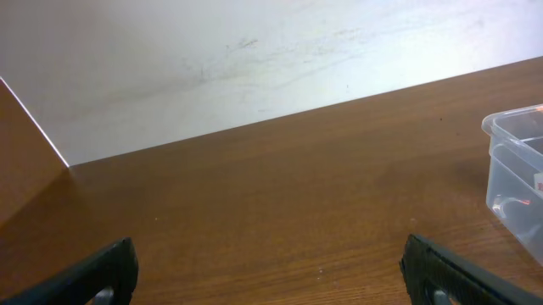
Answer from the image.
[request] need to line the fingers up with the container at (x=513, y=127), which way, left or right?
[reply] Right
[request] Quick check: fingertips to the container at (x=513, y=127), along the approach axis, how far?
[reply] 0.170 metres
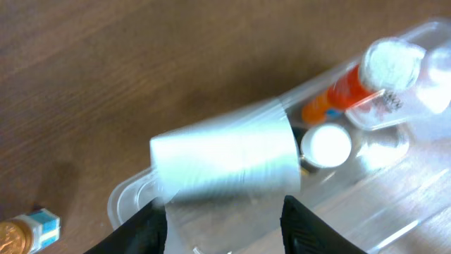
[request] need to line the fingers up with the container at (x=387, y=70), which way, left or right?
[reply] Right
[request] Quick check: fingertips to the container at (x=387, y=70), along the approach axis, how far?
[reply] 0.073 metres
